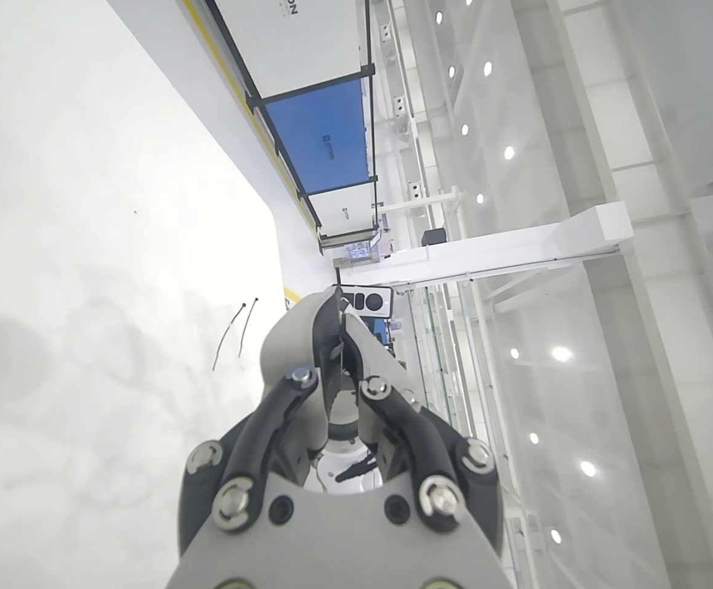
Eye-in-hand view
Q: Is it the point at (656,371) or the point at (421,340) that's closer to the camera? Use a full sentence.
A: Out of the point at (656,371) and the point at (421,340), closest to the camera is the point at (656,371).
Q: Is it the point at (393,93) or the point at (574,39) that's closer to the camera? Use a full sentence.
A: Out of the point at (393,93) and the point at (574,39), closest to the camera is the point at (574,39).
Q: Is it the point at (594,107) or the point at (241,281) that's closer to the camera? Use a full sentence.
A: Out of the point at (594,107) and the point at (241,281), closest to the camera is the point at (241,281).
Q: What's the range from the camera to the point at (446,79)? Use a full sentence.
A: The range from the camera to the point at (446,79) is 4.46m.
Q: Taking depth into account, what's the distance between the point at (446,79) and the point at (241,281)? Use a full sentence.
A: The direct distance between the point at (446,79) and the point at (241,281) works out to 5.43m.
